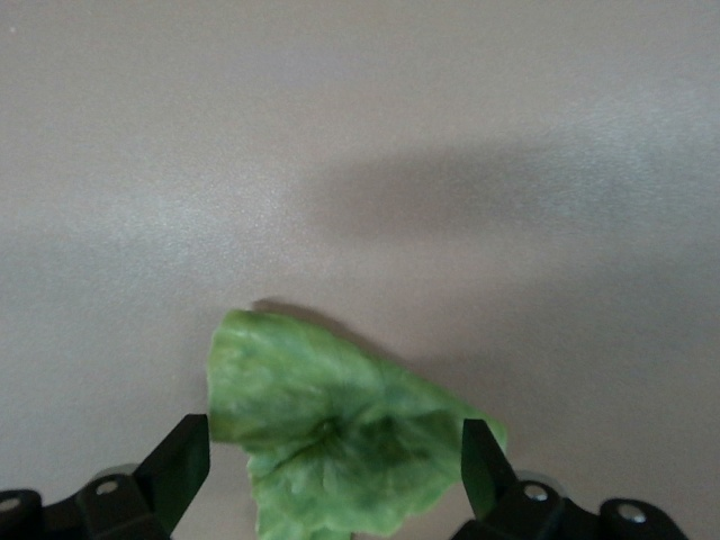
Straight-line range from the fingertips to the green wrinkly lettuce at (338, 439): 0.4 centimeters.
